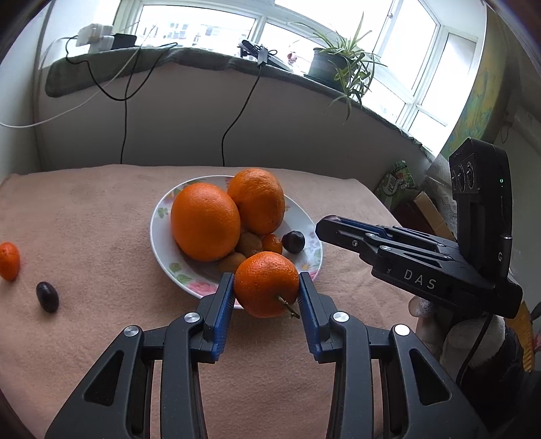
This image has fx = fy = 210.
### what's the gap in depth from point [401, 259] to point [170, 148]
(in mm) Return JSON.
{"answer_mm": 301}

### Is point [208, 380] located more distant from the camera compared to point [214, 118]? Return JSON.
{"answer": false}

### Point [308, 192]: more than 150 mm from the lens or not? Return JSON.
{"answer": true}

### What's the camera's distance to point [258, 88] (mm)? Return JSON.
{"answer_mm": 383}

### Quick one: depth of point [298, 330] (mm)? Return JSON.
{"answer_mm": 171}

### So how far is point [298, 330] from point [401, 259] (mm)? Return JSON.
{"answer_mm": 115}

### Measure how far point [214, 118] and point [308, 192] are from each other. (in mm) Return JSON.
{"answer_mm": 254}

